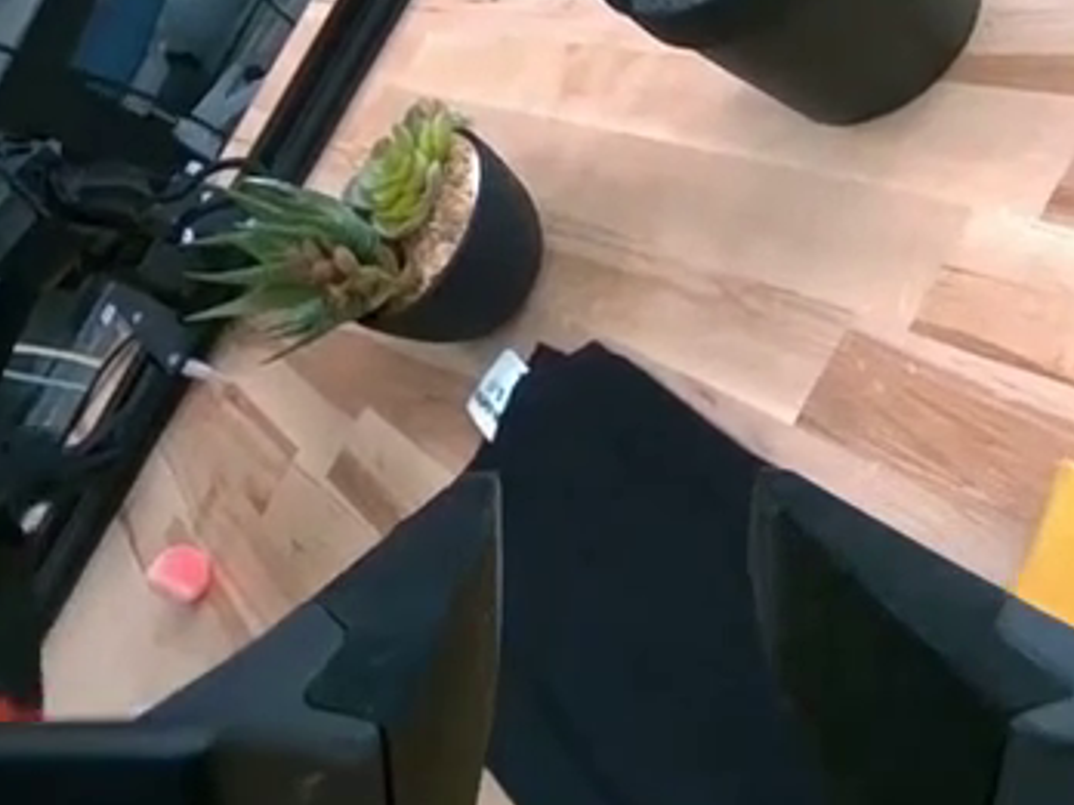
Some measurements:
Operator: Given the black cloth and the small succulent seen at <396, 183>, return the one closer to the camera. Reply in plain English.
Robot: Looking at the black cloth and the small succulent seen at <396, 183>, the camera sits closer to the black cloth.
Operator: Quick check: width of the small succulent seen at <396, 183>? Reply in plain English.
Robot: A gripper closing on the small succulent seen at <396, 183> needs an opening of about 2.4 in.
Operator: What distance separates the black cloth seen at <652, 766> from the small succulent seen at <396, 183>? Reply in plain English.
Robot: The vector from the black cloth seen at <652, 766> to the small succulent seen at <396, 183> has a length of 10.4 in.
